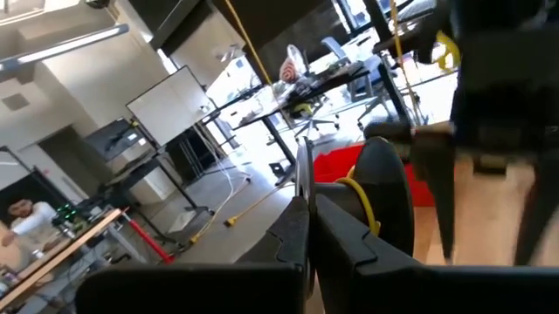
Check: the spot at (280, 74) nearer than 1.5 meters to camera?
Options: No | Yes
No
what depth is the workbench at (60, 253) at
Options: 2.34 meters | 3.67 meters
2.34 meters
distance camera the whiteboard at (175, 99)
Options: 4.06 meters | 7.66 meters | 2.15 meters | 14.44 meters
4.06 meters
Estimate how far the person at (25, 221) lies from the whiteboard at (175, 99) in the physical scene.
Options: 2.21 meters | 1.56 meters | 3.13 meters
2.21 meters
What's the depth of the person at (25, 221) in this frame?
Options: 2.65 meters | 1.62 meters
2.65 meters
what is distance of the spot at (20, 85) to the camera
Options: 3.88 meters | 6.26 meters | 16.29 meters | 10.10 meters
3.88 meters
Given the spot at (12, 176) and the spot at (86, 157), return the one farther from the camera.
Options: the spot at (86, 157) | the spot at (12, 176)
the spot at (86, 157)
